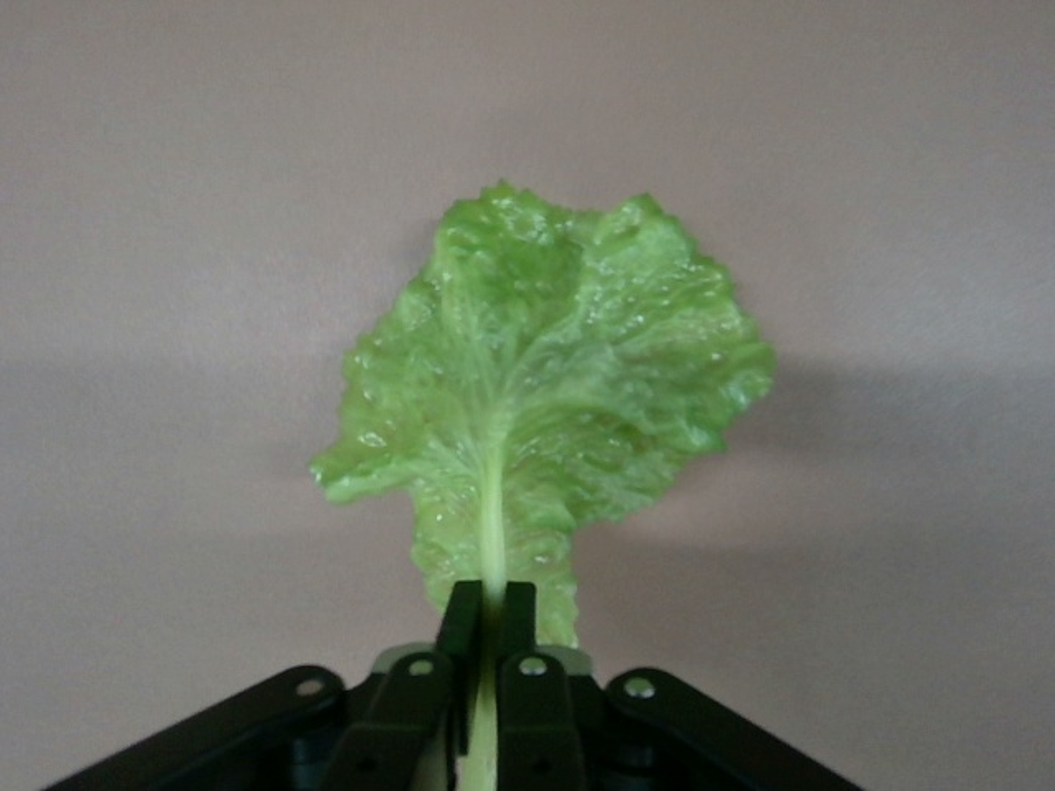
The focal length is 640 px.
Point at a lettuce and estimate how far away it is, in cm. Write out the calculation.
Pixel: (566, 353)
Opposite edges: (412, 555), (672, 216)
Size in pixels = sqrt((672 - 412)**2 + (555 - 216)**2) = 427 px
True size ~ 11.5 cm
Distance = focal length * true size / size in pixels = 640 * 11.5 / 427 = 17.2 cm
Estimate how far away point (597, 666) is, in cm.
22.8
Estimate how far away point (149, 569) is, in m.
0.236
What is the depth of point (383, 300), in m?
0.225
